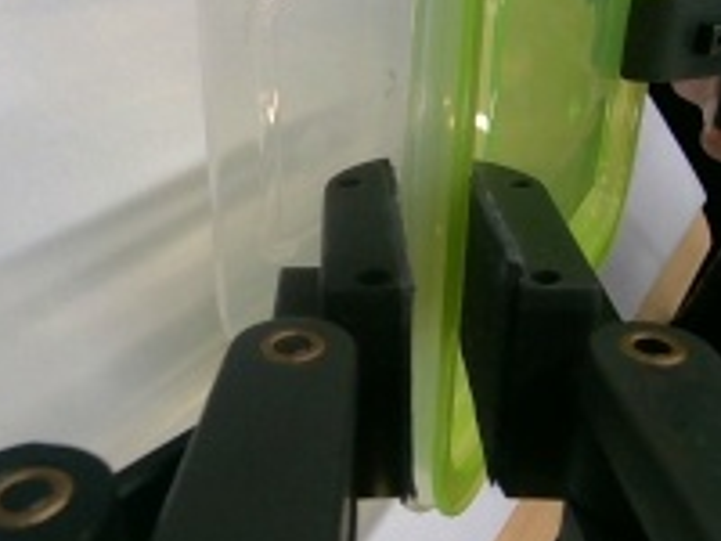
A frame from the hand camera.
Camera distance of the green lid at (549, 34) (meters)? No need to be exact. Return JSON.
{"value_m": 0.19}
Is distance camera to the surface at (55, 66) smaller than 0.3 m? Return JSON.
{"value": true}
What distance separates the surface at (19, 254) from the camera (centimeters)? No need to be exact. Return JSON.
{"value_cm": 17}
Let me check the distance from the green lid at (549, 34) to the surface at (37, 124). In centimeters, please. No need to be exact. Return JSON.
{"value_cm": 12}
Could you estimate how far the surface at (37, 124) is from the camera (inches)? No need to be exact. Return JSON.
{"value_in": 7}
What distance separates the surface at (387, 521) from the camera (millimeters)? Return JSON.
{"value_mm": 208}
